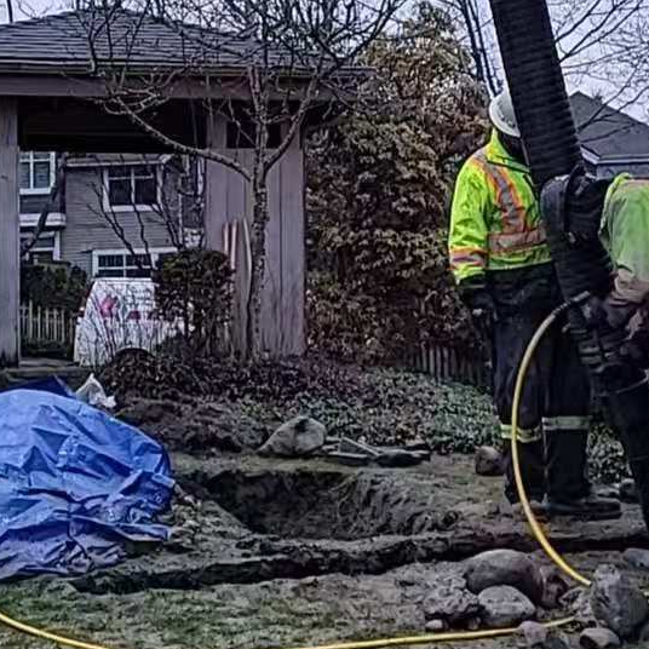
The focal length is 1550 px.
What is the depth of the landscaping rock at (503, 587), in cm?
575.8
